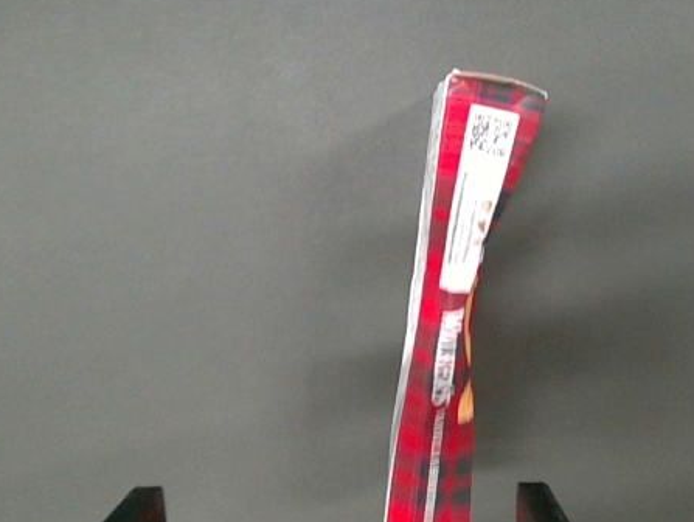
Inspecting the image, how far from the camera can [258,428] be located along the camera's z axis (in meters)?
0.39

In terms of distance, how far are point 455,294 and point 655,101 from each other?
0.18m

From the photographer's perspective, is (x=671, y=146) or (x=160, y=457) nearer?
(x=671, y=146)

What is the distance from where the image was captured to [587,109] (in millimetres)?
327

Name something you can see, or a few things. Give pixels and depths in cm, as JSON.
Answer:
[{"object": "red cookie box", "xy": [454, 322], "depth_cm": 24.5}]

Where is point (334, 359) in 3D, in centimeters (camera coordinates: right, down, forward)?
(-0.7, 6.1, 37.1)

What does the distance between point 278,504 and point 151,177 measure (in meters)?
0.22

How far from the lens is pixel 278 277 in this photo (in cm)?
36.3

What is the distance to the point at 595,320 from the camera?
351 mm

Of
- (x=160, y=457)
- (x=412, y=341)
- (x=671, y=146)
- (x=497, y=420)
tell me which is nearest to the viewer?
(x=412, y=341)

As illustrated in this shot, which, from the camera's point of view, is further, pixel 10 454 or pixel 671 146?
pixel 10 454

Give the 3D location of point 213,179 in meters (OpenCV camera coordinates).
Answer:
(-0.076, -0.046, 0.355)

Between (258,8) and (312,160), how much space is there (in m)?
0.09

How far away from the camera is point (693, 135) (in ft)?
1.06

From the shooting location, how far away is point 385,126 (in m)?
0.34

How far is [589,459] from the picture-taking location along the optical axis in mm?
368

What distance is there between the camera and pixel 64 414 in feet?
1.30

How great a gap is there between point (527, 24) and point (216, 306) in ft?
0.78
